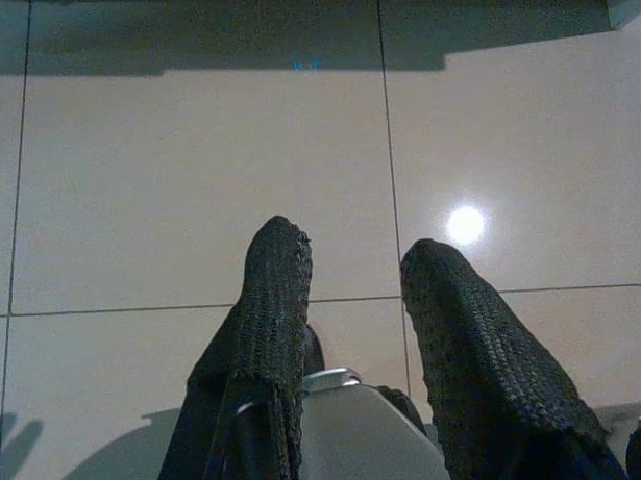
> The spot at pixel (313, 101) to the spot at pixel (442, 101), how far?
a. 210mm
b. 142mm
a. 210mm
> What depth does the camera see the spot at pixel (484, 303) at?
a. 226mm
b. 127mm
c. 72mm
c. 72mm
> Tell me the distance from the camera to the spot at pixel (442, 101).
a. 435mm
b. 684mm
b. 684mm
